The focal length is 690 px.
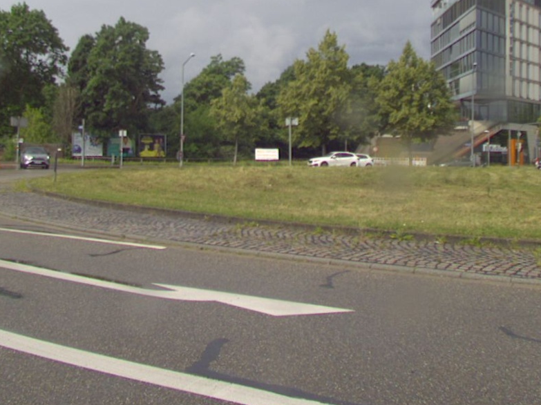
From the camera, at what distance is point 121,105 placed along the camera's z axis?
70.7 meters

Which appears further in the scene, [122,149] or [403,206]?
[122,149]

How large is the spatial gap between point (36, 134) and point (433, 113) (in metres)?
43.1

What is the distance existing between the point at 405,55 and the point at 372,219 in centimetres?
6112

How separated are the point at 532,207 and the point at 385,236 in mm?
5418

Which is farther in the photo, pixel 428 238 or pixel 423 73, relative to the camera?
pixel 423 73

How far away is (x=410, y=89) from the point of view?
224 ft

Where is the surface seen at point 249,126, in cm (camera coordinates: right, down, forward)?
(-199, -705, 6569)

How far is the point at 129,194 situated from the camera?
17.3 metres

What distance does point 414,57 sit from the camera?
6952cm

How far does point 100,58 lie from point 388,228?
68.9m

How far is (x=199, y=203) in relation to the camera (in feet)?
49.8

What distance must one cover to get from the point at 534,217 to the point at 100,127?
216ft

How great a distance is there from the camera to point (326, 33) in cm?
6878

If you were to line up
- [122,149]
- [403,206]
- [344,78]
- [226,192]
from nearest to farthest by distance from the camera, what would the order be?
[403,206] < [226,192] < [344,78] < [122,149]

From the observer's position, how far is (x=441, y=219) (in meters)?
11.9

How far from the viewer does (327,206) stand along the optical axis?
14.4 meters

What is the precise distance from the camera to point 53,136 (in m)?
76.6

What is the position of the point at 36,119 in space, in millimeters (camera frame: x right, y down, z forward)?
(-27081, -9234, 77409)

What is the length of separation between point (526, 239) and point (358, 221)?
2.69 m

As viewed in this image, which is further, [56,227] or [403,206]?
[403,206]

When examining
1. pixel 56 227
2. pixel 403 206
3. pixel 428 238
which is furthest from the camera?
pixel 403 206

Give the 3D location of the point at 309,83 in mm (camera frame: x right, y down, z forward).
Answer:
(3710, -11154, 66083)
